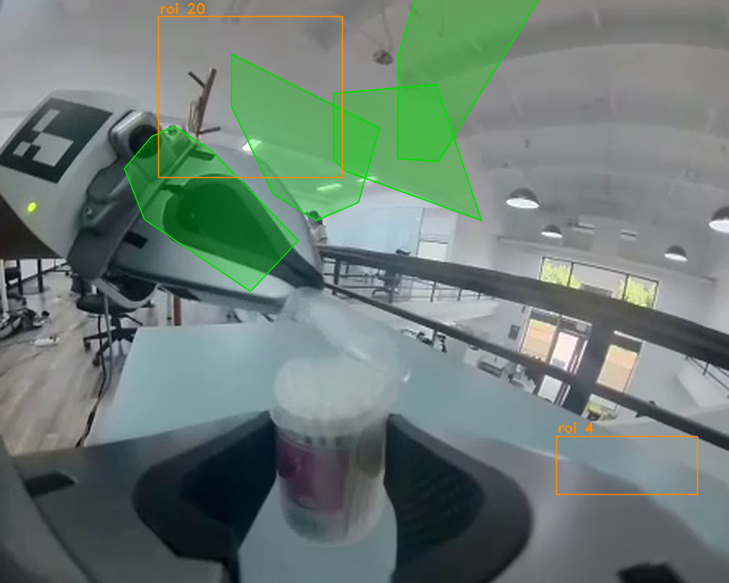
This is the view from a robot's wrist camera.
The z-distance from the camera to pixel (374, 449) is 8 cm.
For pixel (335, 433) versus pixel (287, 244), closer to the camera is pixel (335, 433).
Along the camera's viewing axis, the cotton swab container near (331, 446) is 7 cm out.
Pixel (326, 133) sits 304 cm from the camera.
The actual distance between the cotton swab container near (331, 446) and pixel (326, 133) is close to 374 cm.
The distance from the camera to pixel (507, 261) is 591 cm.
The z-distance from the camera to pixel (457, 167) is 466 cm.
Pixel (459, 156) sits 454 cm from the camera.
